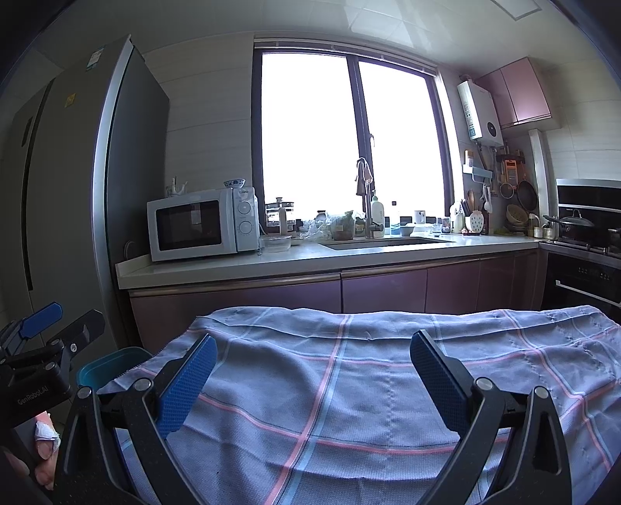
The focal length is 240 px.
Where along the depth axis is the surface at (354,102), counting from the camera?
I'd say 1.321 m.

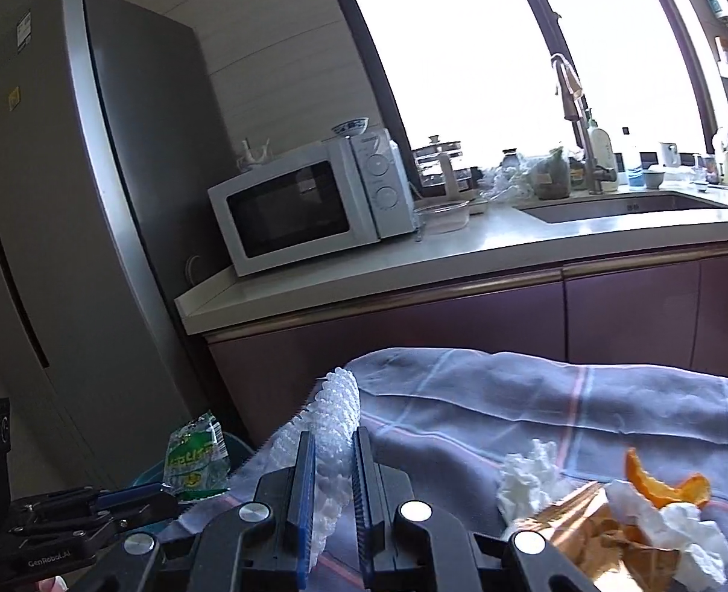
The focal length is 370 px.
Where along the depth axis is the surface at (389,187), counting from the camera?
I'd say 0.800 m.

